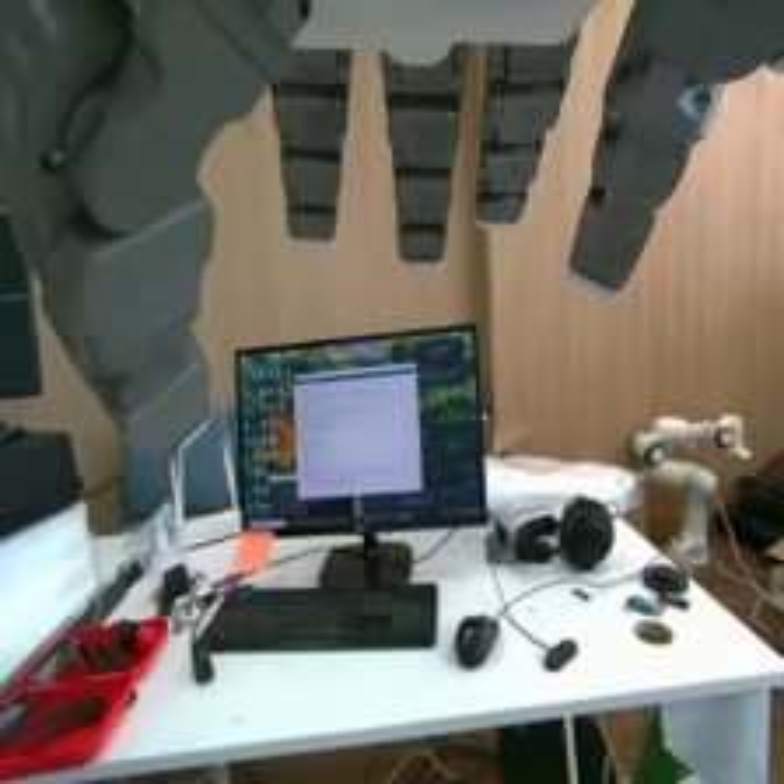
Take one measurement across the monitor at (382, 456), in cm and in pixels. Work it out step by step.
Actual span ≈ 54.3 cm
Endpoints: (238, 465), (479, 450)
Span in the image = √((479 − 238)² + (465 − 450)²) = 241 px
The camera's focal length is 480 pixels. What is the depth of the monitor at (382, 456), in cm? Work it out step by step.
Depth = focal length × actual span / span in the image = 480 × 54.3 / 241 = 108.1 cm
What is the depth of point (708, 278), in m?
2.747
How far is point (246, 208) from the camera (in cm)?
270.2
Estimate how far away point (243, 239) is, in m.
2.714
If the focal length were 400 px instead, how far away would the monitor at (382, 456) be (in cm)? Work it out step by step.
Depth = focal length × actual span / span in the image = 400 × 54.3 / 241 = 90.1 cm
